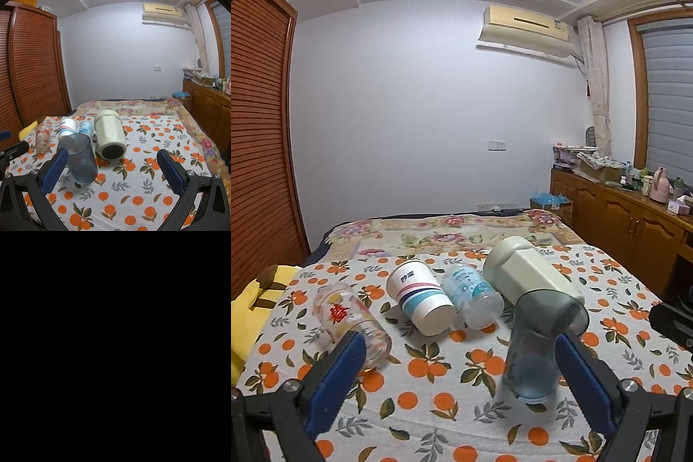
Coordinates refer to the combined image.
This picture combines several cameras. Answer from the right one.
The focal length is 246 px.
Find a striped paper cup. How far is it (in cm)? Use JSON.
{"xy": [423, 300], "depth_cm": 28.6}
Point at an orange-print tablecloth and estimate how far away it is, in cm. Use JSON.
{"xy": [446, 430], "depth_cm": 19.2}
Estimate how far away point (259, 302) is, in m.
0.465
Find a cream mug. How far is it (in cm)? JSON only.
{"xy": [526, 270], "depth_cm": 30.9}
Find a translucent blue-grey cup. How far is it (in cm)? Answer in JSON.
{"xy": [536, 343], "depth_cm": 18.1}
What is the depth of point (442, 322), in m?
0.299
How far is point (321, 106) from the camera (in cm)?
158.1
